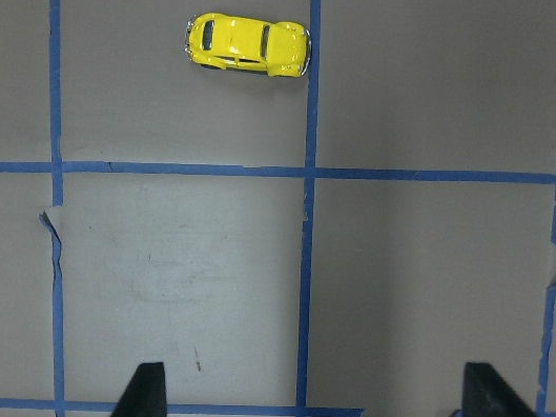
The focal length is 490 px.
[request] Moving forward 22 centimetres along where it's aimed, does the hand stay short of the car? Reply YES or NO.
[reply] YES
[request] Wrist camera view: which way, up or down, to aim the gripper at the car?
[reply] up
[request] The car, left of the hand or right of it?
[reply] left
